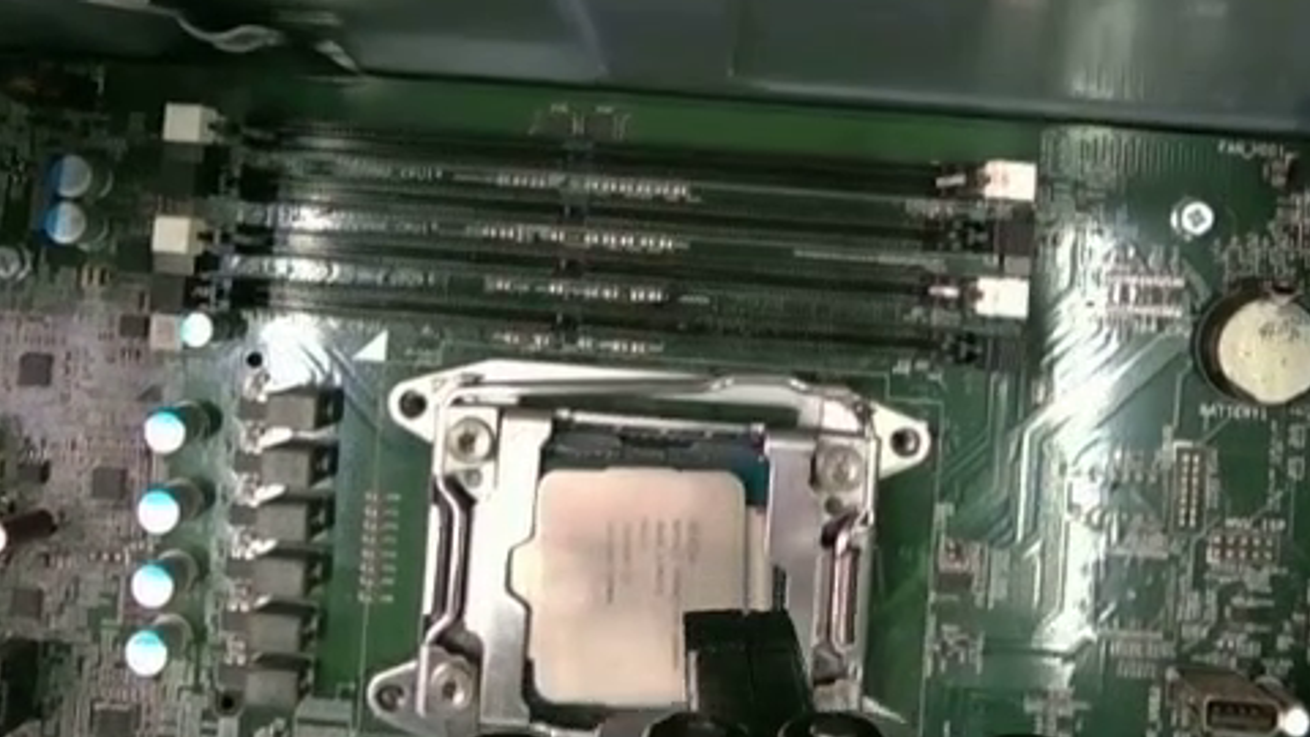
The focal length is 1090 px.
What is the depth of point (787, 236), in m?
0.206
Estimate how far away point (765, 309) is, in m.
0.206
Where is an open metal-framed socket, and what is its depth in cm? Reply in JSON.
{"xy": [451, 506], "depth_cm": 20.2}
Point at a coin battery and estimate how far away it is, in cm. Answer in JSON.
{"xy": [1262, 342], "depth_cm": 20.0}
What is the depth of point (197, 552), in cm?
20.8
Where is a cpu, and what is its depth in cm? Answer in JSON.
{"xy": [626, 582], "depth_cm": 19.8}
